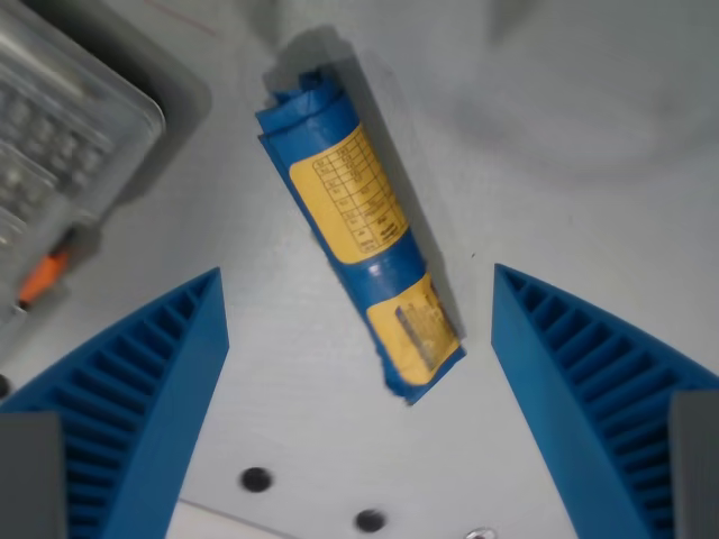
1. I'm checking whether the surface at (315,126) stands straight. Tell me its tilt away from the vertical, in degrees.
84 deg
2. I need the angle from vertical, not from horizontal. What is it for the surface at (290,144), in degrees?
63 deg
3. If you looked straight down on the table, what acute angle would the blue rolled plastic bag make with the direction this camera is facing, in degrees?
20 deg
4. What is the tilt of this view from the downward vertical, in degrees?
25 deg
